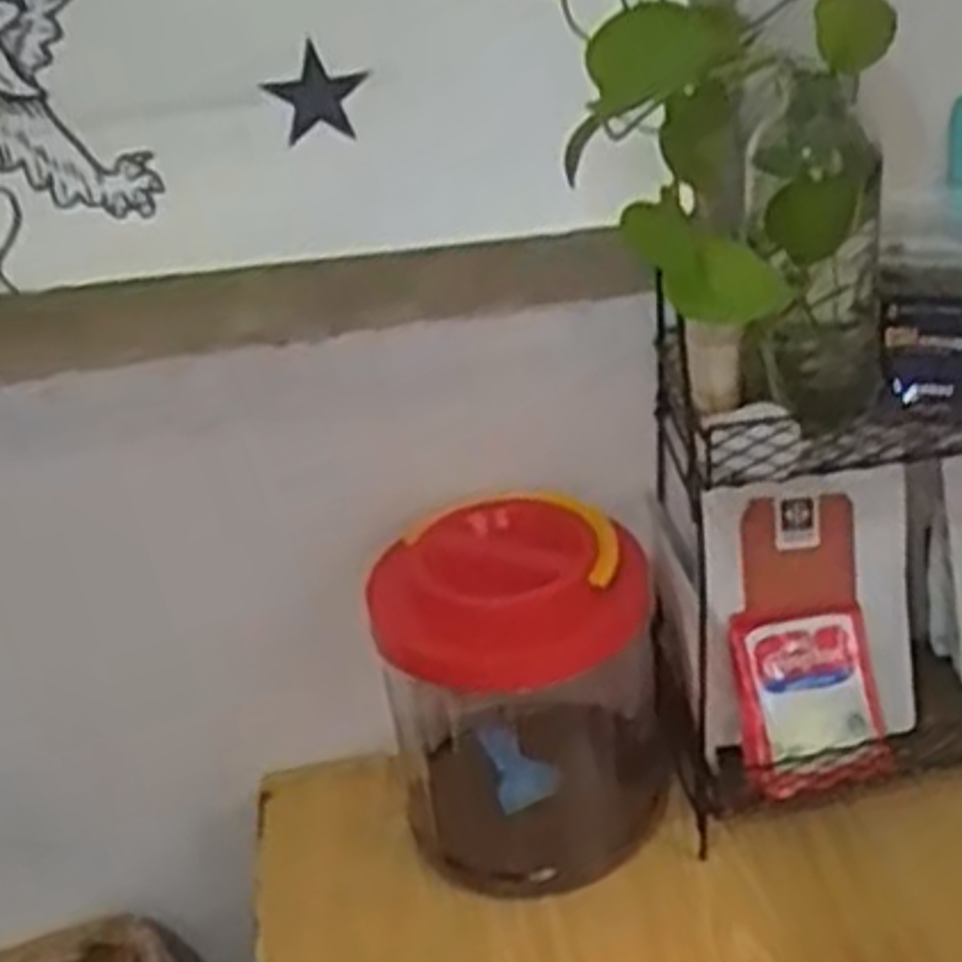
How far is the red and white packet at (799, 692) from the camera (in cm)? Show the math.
Opposite edges: (752, 613), (792, 799)
True size ≈ 10.3 cm
Size in the image = sqrt((792 - 752)^2 + (799 - 613)^2) = 190 px
Focal length ≈ 1440 px
Distance from the camera = focal length * true size / size in the image = 1440 * 10.3 / 190 = 78.1 cm
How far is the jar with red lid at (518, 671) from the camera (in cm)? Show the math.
Opposite edges: (518, 494), (518, 895)
True size ≈ 21.2 cm
Size in the image = 895 - 494 = 401 px
Distance from the camera = focal length * true size / size in the image = 1440 * 21.2 / 401 = 76.1 cm
